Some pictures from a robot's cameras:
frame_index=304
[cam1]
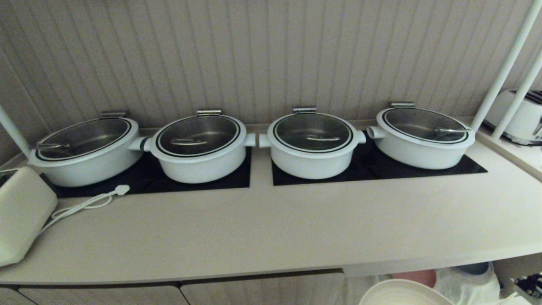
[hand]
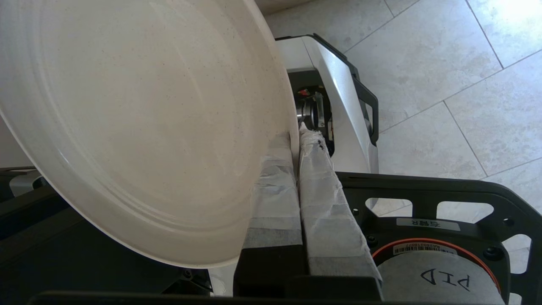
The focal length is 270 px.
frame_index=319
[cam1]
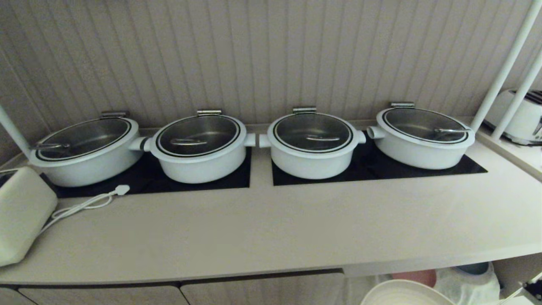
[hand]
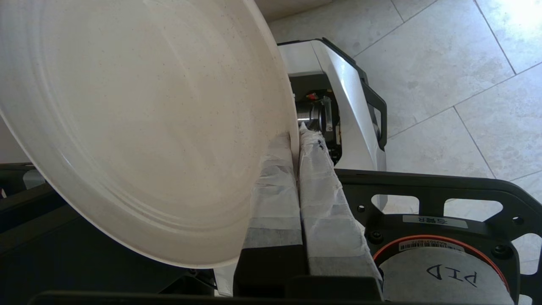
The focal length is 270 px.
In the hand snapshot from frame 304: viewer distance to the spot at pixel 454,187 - 7.5 in
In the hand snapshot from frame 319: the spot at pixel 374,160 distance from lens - 33.9 in
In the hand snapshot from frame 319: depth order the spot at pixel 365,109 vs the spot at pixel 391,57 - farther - The spot at pixel 391,57
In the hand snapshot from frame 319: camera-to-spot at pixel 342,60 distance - 31.1 in
